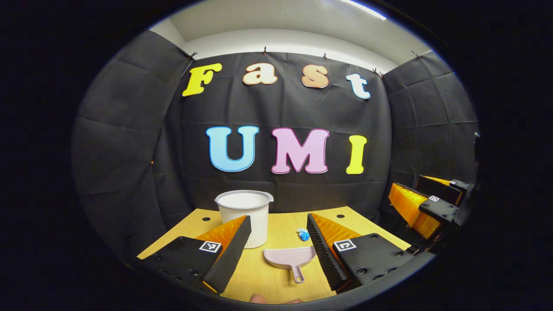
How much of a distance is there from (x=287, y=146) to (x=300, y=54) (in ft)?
2.658

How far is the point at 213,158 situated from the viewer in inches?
29.67

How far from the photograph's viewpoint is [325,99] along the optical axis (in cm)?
76.3

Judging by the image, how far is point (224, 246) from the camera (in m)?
0.073

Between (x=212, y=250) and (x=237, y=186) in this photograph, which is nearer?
(x=212, y=250)

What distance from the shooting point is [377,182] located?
32.20 inches

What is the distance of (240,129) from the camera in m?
0.750

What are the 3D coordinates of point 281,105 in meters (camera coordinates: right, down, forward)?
(0.031, -0.351, 0.751)

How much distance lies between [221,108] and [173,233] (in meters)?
0.833

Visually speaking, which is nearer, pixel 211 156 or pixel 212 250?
pixel 212 250

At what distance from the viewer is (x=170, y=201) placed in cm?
72.5

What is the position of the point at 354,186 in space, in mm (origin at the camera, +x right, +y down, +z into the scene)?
(533, 217, 811)

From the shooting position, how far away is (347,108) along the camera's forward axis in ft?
2.536

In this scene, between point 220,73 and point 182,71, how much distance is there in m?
0.360

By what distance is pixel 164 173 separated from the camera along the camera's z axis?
2.315 ft

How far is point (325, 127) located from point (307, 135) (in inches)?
5.14

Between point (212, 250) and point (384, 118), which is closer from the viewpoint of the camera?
point (212, 250)

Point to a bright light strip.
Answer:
(363, 8)
